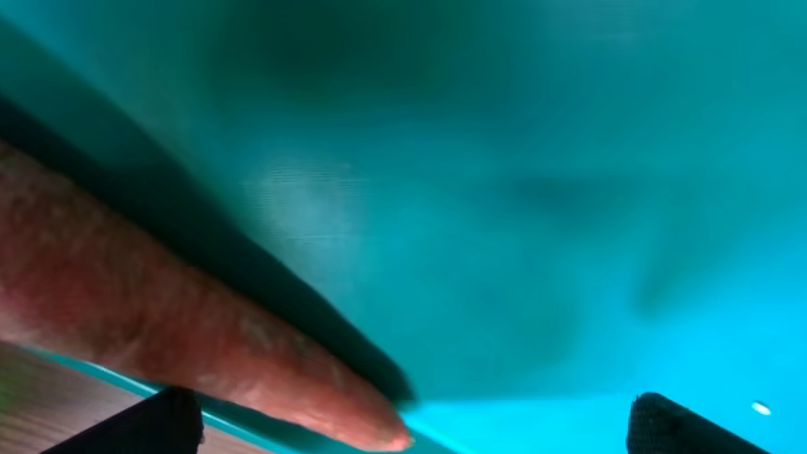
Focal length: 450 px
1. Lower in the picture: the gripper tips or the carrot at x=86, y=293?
The gripper tips
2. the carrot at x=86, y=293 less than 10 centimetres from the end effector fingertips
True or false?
True
